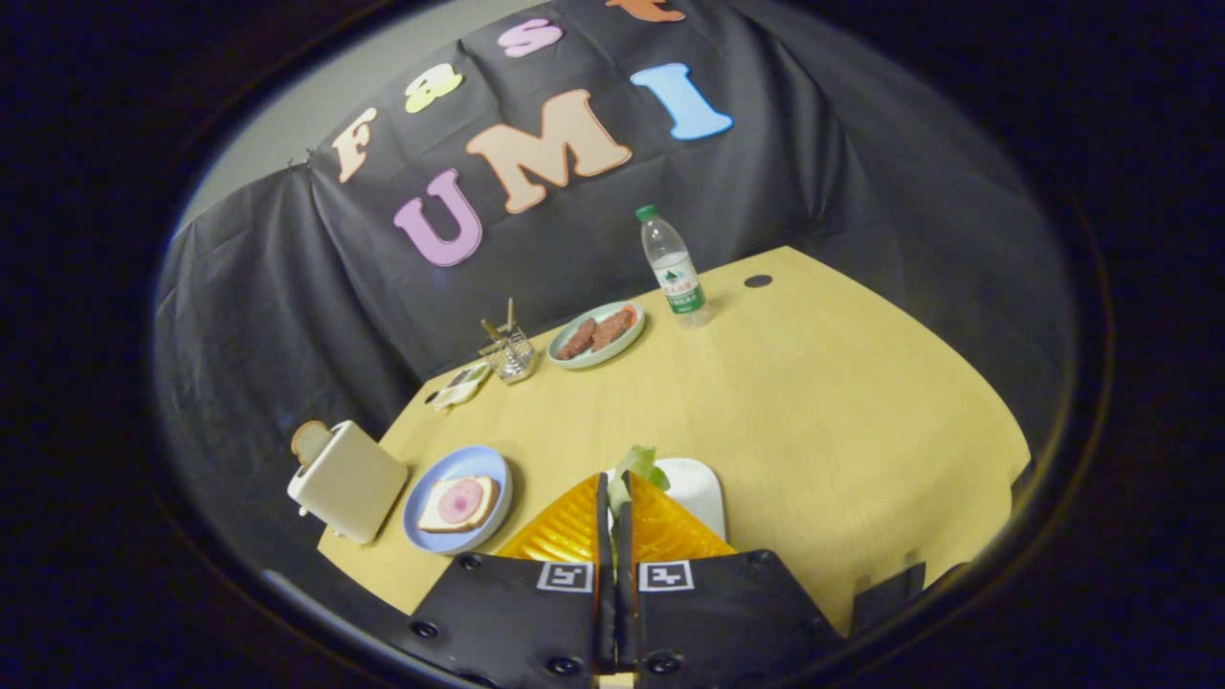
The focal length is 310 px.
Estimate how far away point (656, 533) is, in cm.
9.3
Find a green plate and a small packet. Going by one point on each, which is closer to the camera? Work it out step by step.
Green plate: at (627, 338), depth ≈ 55.6 cm
Small packet: at (461, 383), depth ≈ 73.4 cm
Comparison: 55.6 < 73.4
Closer to the camera: green plate
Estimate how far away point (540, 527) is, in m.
0.095
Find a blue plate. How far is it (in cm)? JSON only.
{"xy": [428, 494], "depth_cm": 37.9}
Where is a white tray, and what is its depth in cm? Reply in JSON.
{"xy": [697, 490], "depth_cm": 25.8}
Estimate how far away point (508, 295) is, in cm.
92.6
